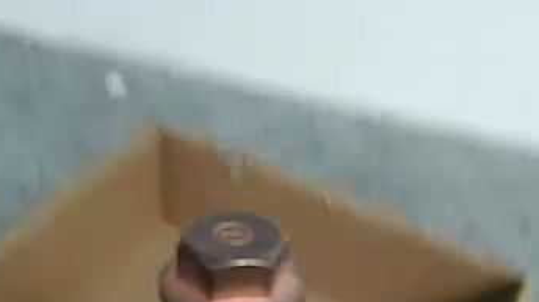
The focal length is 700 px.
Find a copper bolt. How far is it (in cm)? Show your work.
Location: (229, 279)
Endpoints: (163, 270), (293, 270)
Span in the image = 293 - 163 = 130 px
True span ≈ 1.8 cm
Depth = focal length · true span / span in the image = 700 · 1.8 / 130 = 9.7 cm
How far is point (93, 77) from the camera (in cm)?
39.7
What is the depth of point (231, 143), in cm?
36.5
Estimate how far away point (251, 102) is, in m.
0.398
